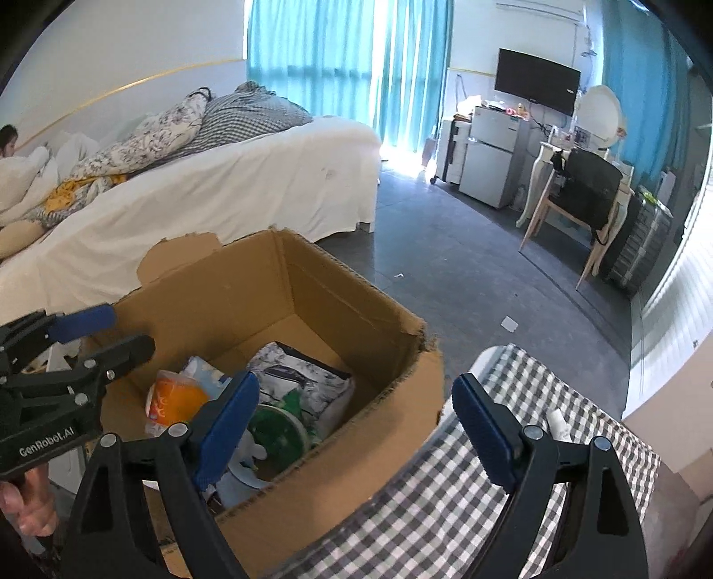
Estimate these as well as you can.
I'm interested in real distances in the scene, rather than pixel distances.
range the spot at pixel (226, 491) to the spot at pixel (301, 361): 17.1 centimetres.
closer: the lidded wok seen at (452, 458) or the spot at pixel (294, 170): No lidded wok visible.
checked cloth (x, y): (445, 503)
